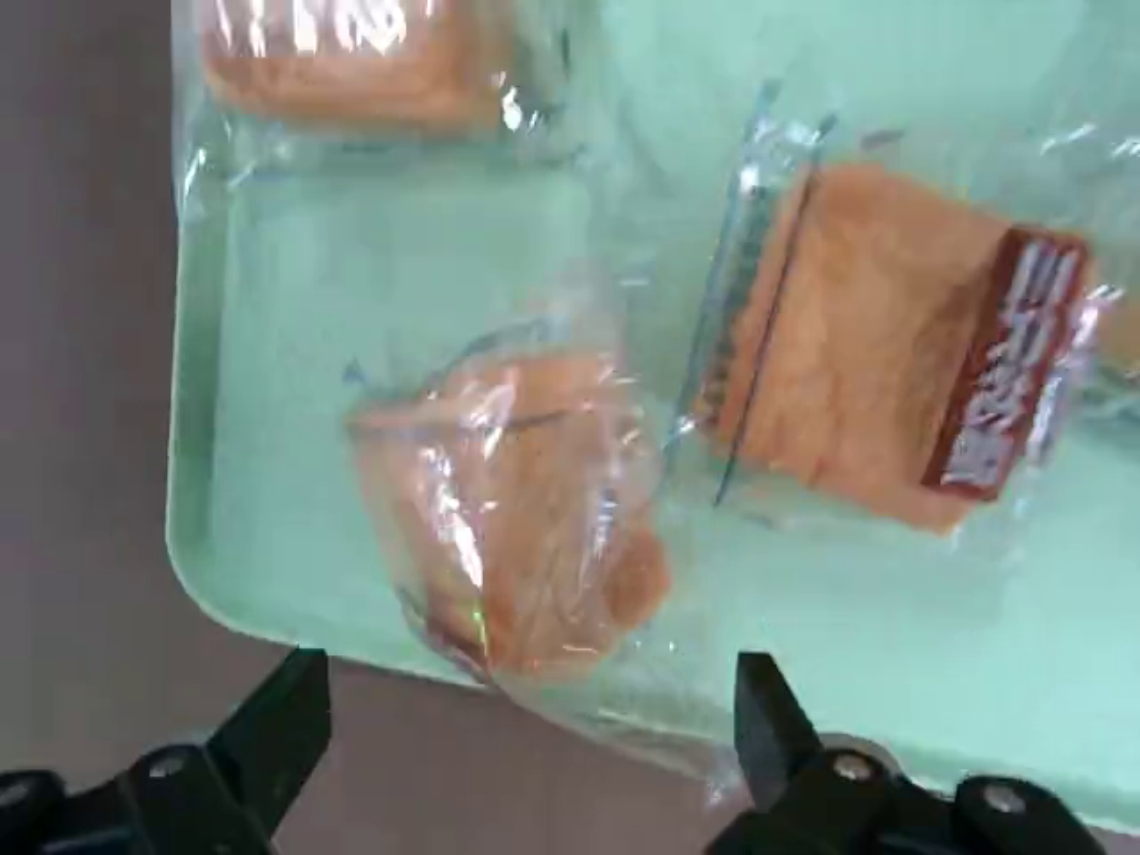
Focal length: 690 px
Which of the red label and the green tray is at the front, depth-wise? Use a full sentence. Between the red label and the green tray, the one more in the foreground is the red label.
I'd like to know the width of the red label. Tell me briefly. For the red label, the width is 1.8 cm.
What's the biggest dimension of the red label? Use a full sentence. Taking its longest dimension, the red label measures about 6.2 cm.
